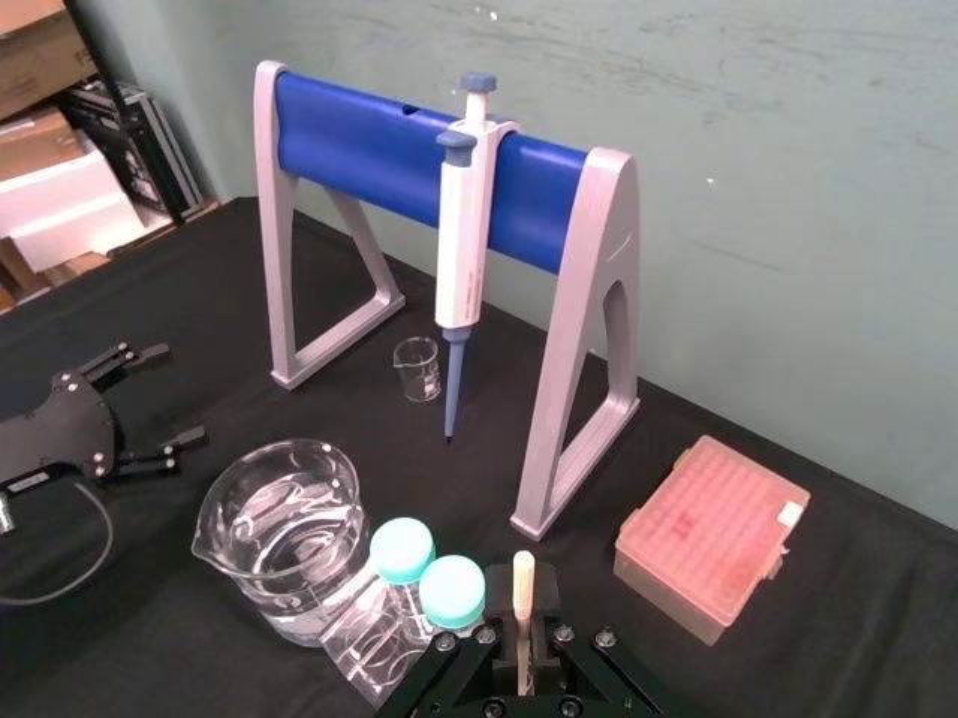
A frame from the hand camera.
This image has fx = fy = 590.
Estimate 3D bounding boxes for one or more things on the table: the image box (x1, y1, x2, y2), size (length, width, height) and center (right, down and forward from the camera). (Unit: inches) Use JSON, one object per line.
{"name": "pink plastic box", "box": [614, 437, 810, 645], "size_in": [4.6, 3.4, 2.1], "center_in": [6.3, 5.0, 16.0]}

